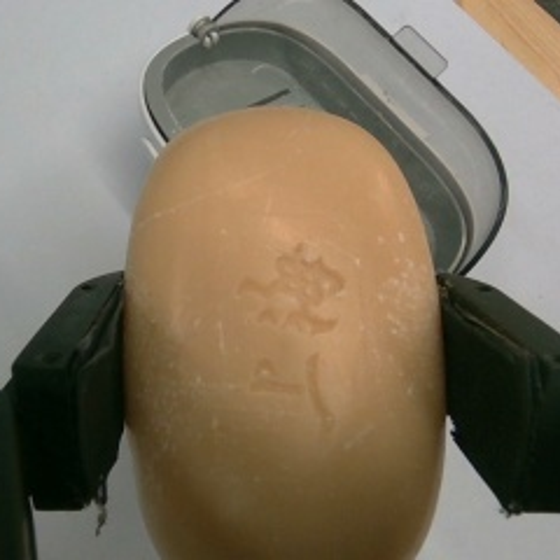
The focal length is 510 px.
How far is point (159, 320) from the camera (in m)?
0.074
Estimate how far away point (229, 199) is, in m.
0.075
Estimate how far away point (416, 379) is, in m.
0.074
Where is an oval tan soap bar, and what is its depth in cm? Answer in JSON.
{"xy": [285, 339], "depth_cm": 6.9}
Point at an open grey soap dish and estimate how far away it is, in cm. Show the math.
Pixel: (430, 141)
Edges: (173, 42), (504, 180)
Size in pixels = √((504 − 173)² + (180 − 42)²) = 359 px
Real size ≈ 11.8 cm
Depth = focal length × real size / size in pixels = 510 × 11.8 / 359 = 16.8 cm
